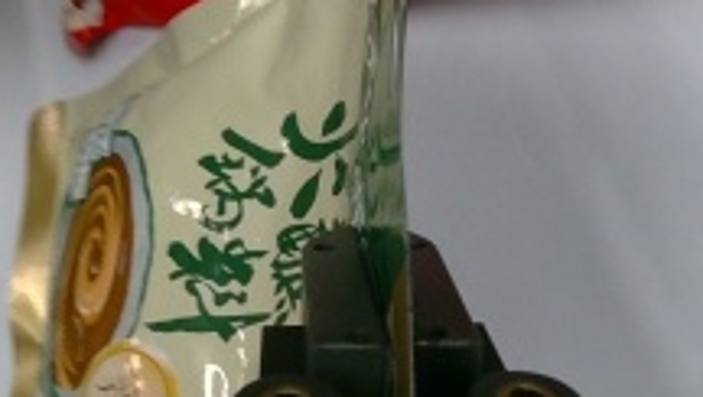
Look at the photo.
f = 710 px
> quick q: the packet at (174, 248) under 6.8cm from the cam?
no
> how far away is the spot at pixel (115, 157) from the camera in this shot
18.0cm
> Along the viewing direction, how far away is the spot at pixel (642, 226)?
16.7cm
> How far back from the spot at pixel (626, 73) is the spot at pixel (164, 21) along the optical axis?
3.4cm
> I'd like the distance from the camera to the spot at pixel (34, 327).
18.0cm
